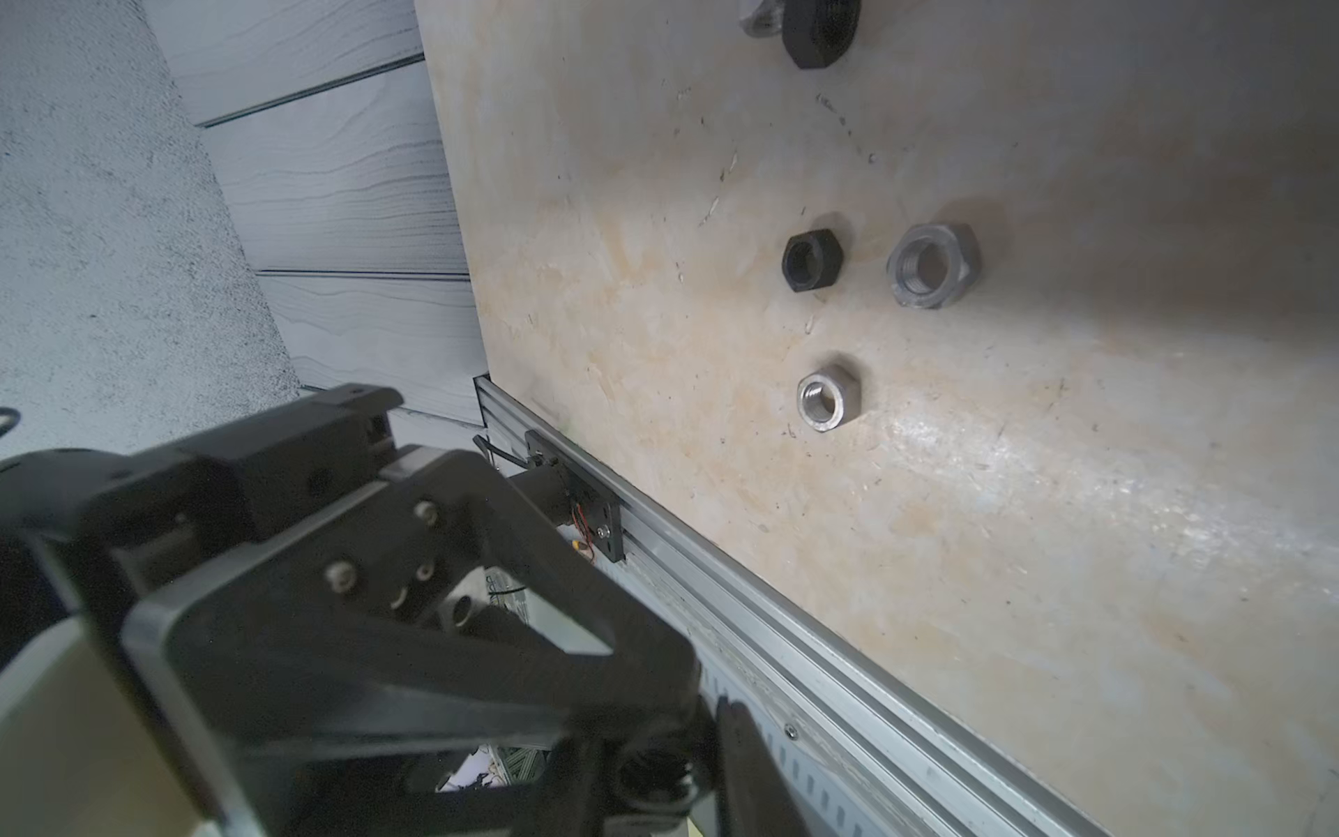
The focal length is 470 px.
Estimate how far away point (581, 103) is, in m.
0.30
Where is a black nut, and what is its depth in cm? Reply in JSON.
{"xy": [811, 263], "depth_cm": 19.2}
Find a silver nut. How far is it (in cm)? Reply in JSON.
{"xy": [936, 254], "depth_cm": 15.2}
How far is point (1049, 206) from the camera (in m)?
0.13
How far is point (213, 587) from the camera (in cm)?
7.4
